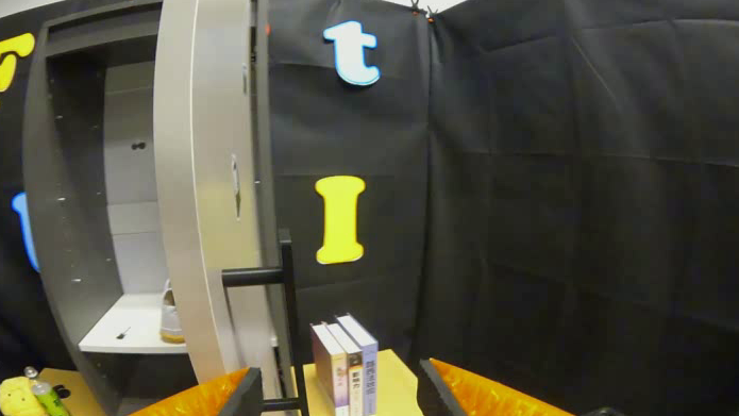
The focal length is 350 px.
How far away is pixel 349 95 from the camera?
89.6 centimetres

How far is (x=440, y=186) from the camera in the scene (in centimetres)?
100.7

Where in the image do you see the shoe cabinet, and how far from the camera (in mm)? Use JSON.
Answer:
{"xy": [71, 197], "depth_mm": 438}

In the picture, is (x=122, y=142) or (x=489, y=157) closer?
(x=122, y=142)

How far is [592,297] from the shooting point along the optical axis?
2.045 ft

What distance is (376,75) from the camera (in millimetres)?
919

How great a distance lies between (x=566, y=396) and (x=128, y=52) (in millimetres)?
1283

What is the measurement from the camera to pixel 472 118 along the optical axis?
2.927ft

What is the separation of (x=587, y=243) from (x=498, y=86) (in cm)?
48.5

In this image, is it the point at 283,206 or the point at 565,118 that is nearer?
the point at 565,118

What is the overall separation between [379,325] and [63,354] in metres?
0.99

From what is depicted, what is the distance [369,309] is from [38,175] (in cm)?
92.0

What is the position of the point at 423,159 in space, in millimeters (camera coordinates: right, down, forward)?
(161, -165, 1009)

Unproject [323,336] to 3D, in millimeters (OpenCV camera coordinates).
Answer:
(-81, 274, 603)

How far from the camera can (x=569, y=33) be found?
601 mm

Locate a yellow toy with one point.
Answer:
(20, 401)

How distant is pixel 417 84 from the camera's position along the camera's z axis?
3.194 feet

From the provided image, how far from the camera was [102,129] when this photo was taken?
563mm
